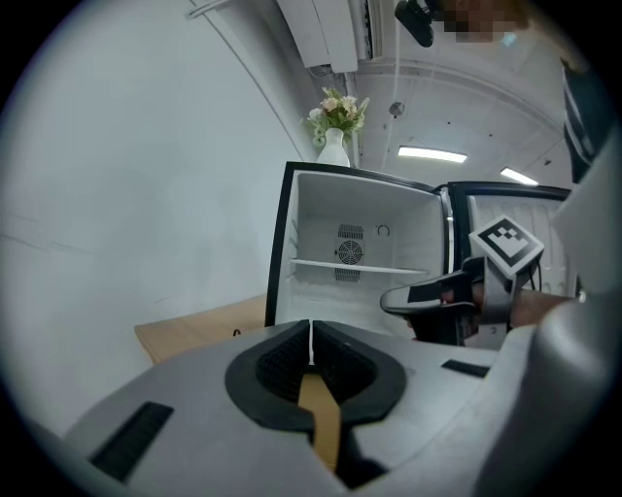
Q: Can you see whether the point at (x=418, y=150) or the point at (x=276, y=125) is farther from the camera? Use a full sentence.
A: Out of the point at (x=418, y=150) and the point at (x=276, y=125), the one further from the camera is the point at (x=418, y=150).
